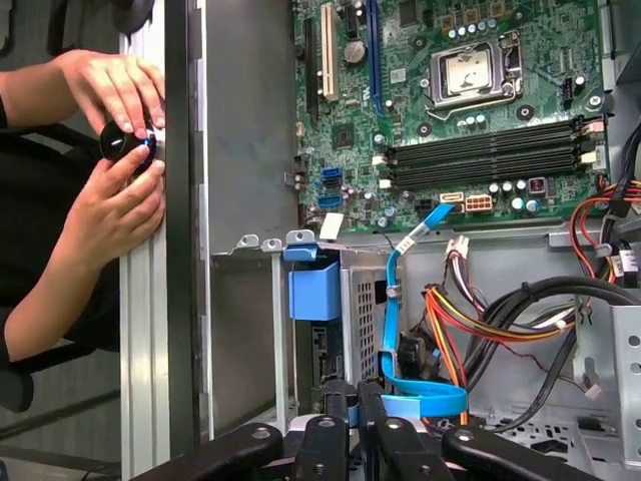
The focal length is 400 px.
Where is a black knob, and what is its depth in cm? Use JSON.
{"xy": [116, 144], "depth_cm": 45.5}
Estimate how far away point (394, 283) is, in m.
0.284
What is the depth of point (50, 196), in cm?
67.6
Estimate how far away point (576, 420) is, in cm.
28.6
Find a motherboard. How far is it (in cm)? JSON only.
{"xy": [464, 104], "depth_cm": 31.8}
